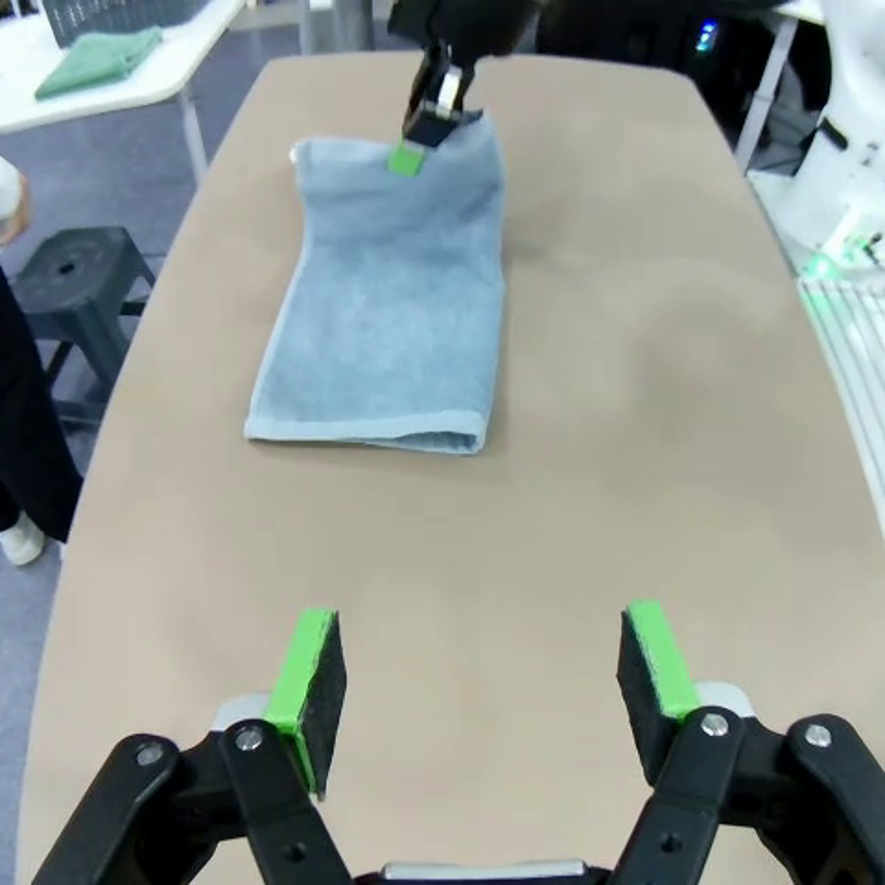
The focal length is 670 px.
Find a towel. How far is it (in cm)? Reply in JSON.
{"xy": [382, 354], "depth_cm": 50.4}
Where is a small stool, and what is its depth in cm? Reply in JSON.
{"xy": [74, 284], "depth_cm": 118.7}
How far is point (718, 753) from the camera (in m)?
0.089
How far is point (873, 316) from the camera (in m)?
0.776
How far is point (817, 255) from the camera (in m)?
0.805
